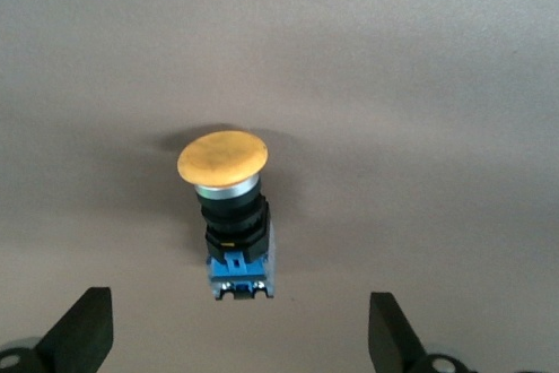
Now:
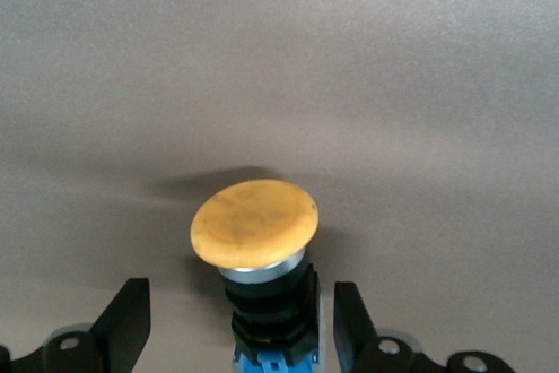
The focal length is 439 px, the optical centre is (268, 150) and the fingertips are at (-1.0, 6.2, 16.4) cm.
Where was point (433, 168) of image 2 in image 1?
[352, 126]
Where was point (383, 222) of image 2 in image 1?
[317, 166]
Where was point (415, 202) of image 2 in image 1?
[340, 152]
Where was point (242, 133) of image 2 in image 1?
[213, 98]
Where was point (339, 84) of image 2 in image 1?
[285, 63]
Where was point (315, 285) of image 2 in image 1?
[267, 210]
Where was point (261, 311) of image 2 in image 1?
[228, 221]
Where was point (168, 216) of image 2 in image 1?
[156, 160]
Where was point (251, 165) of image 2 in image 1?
[220, 122]
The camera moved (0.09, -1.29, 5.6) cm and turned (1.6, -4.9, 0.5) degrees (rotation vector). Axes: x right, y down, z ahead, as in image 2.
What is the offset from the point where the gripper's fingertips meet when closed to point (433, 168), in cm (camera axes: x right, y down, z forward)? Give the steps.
Same point in image 1: (352, 126)
Lens distortion: small
Without the rotation = (352, 126) rotated by (-1.6, 4.9, -0.5) degrees = (391, 137)
Disparity in x = 391 - 433 = -42 px
Pixels from centre = 391 - 268 = 123 px
Depth = (focal length · move right - pixels from centre · move ahead) / disparity = (439 · 0.09 - 123 · 5.6) / (-42) = (39.51 - 688.8) / (-42) = -649.29 / (-42) = 15.5 cm
Right of the camera = (x - centre x) · depth / focal length = (433 - 268) · 15.5 / 439 = 5.8 cm
Down from the camera = (y - centre y) · depth / focal length = (168 - 150) · 15.5 / 439 = 0.6 cm
From the fingertips = (right, down, depth) - fingertips = (5.8, 0.6, 15.5) - (-1.0, 6.2, 16.4) = (6.8, -5.6, -0.9) cm
Between the fingers? no
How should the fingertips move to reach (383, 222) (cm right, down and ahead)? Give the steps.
Same point in image 1: (317, 166)
Lens distortion: small
Without the rotation = (317, 166) rotated by (-1.6, 4.9, -0.5) degrees = (356, 178)
Disparity in y = 178 - 222 = -44 px
Pixels from centre = 178 - 150 = 28 px
Depth = (focal length · move down - pixels from centre · move ahead) / disparity = (439 · (-1.29) - 28 · 5.6) / (-44) = (-566.31 - 156.8) / (-44) = -723.11 / (-44) = 16.4 cm
Right of the camera = (x - centre x) · depth / focal length = (383 - 268) · 16.4 / 439 = 4.3 cm
Down from the camera = (y - centre y) · depth / focal length = (222 - 150) · 16.4 / 439 = 2.7 cm
From the fingertips = (right, down, depth) - fingertips = (4.3, 2.7, 16.4) - (-1.0, 6.2, 16.4) = (5.3, -3.5, 0.0) cm
Between the fingers? no
